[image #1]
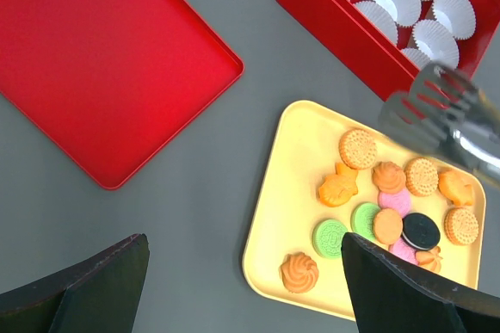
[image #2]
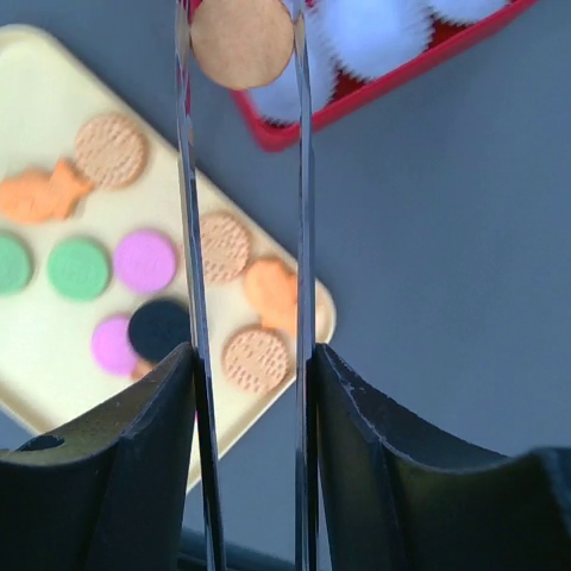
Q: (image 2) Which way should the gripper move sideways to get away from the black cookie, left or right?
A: right
